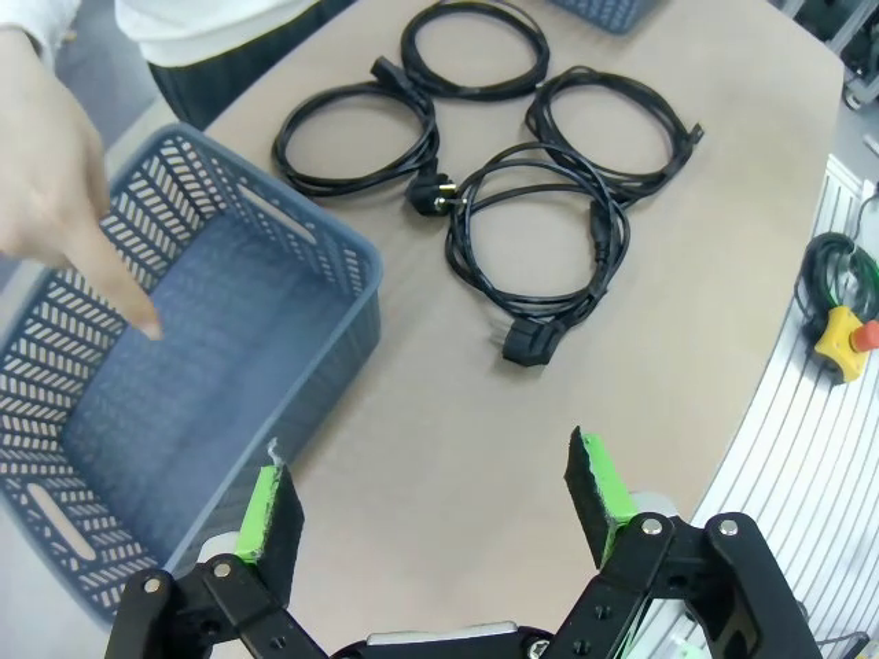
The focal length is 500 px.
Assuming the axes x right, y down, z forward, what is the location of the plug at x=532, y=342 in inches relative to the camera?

2.7, 0.2, 14.7

